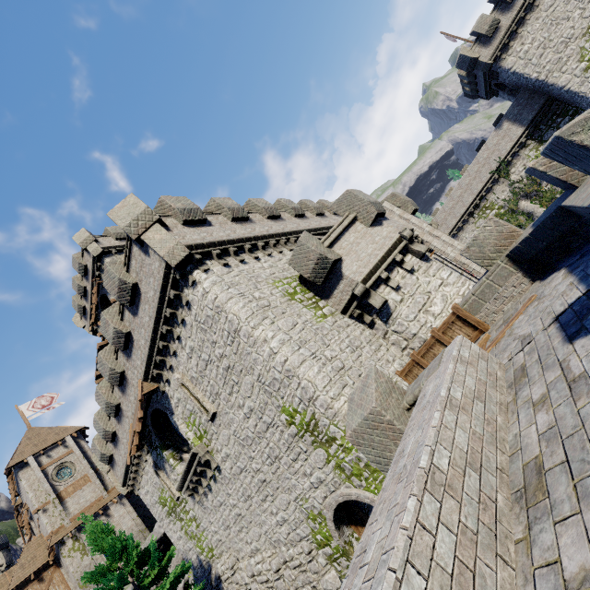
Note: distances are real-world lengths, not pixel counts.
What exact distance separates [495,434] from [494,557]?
5.91 feet

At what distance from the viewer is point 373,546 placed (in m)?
2.86

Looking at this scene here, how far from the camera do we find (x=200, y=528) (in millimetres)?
16812

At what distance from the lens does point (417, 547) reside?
8.26 feet

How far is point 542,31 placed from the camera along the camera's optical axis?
2667 cm

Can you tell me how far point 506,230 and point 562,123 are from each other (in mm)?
33062

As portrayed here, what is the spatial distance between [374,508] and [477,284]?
26.6 feet

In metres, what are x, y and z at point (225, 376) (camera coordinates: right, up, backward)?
(-2.83, -3.31, -11.98)

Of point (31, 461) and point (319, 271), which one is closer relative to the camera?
point (319, 271)

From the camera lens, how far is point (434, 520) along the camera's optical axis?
109 inches

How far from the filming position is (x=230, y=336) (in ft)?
36.6

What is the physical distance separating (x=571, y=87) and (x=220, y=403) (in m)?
39.0

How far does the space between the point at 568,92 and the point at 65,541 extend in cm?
6154

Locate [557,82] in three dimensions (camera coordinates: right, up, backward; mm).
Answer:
(23949, 19403, -26938)

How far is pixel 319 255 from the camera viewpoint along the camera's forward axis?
40.5ft

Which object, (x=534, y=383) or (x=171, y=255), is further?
(x=171, y=255)

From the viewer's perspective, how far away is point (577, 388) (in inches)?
144

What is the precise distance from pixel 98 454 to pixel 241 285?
1883 centimetres

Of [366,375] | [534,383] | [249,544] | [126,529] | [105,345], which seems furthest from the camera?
[126,529]

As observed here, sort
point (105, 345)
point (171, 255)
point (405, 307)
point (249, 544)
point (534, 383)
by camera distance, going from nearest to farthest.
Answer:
point (534, 383) → point (171, 255) → point (405, 307) → point (249, 544) → point (105, 345)

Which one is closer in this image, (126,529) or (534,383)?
(534,383)

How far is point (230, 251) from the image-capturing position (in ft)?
43.8

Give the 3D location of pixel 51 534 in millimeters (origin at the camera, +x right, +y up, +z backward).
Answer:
(-22253, -21832, -26922)
